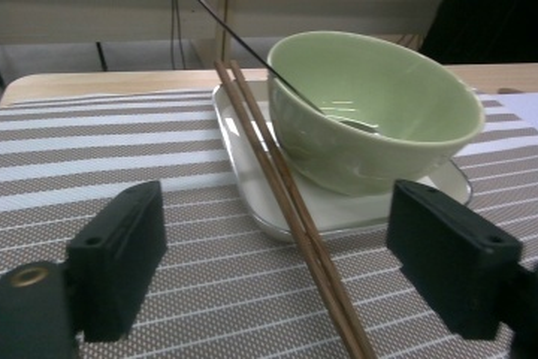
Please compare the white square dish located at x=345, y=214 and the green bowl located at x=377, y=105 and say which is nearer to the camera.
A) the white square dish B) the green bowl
A
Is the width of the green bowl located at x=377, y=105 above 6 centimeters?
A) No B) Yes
B
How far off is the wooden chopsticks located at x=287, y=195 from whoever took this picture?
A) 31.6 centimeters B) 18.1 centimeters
B
